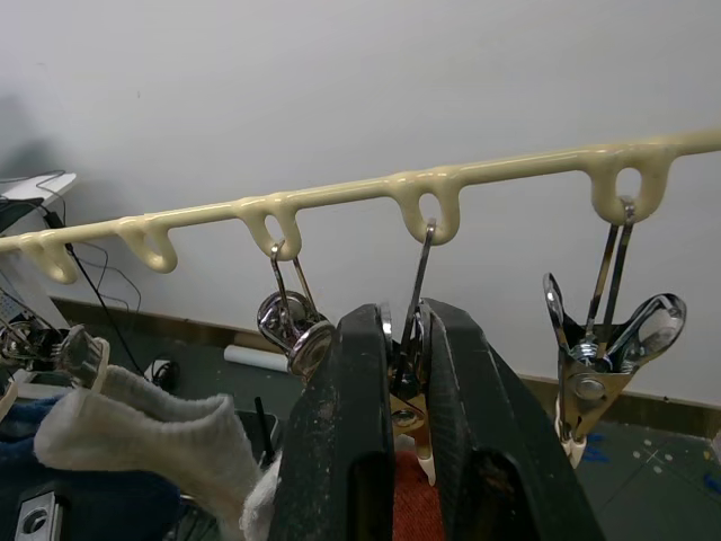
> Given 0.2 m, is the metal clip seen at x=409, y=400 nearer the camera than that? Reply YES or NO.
YES
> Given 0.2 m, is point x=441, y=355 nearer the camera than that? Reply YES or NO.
YES
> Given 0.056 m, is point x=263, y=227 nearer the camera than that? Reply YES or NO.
NO
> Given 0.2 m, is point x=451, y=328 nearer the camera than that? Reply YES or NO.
YES
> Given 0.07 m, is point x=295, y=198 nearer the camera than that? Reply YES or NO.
NO
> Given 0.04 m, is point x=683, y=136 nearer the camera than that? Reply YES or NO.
NO
